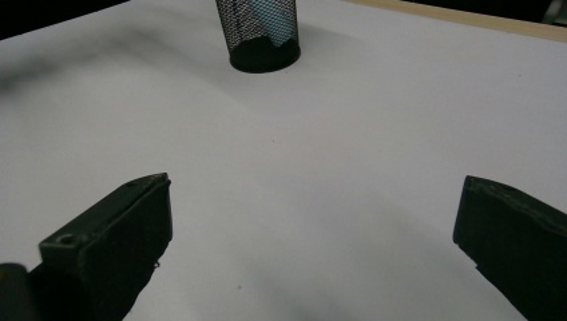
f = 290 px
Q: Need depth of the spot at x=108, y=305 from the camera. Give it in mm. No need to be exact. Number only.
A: 62
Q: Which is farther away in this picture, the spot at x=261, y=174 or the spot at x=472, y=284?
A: spot at x=261, y=174
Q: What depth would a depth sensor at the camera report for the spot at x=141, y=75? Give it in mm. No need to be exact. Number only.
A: 339
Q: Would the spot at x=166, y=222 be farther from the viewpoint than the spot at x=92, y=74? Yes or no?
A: No.
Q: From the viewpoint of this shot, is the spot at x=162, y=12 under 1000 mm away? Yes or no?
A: Yes.
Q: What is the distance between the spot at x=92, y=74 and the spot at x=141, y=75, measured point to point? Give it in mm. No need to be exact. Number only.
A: 73
